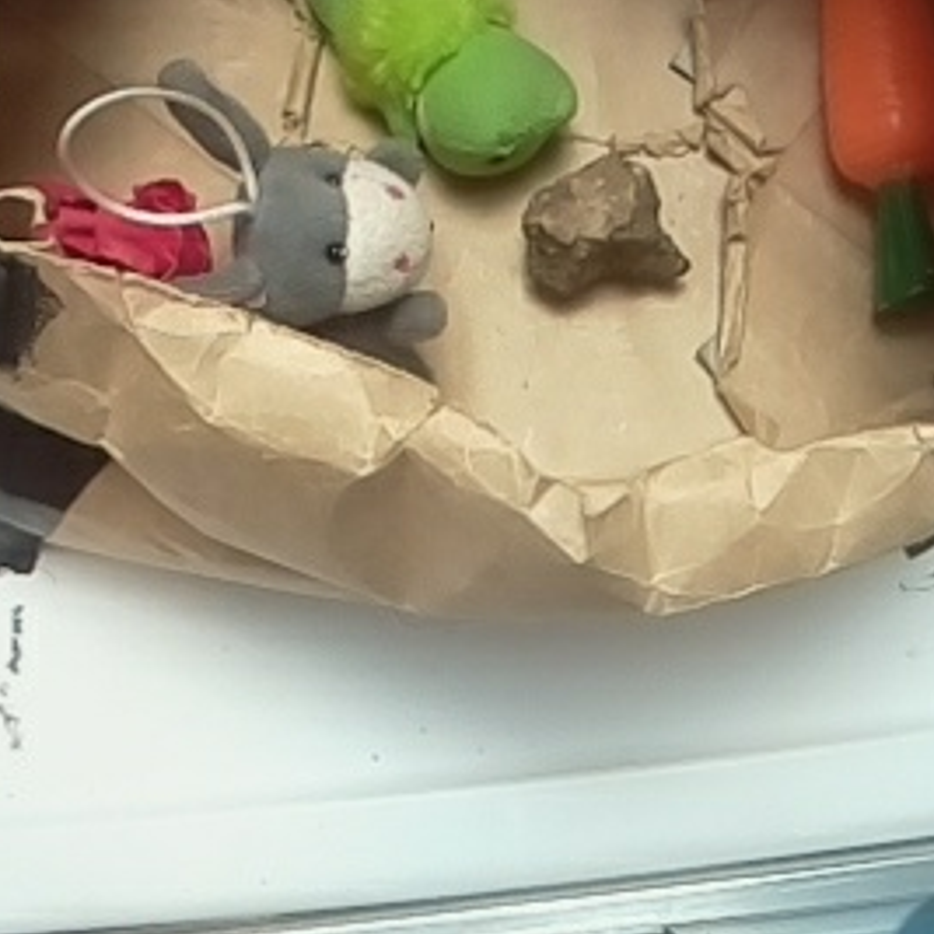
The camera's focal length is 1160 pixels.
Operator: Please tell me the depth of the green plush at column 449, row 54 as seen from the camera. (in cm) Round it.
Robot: Approximately 28 cm.
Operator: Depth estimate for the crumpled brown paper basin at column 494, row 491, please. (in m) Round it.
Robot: Approximately 0.17 m.
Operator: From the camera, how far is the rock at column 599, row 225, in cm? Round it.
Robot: Approximately 27 cm.
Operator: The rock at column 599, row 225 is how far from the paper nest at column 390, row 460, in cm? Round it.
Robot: Approximately 13 cm.
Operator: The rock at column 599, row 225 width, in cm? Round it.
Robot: Approximately 3 cm.
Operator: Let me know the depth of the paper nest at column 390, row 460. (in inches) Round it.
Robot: Approximately 7 in.
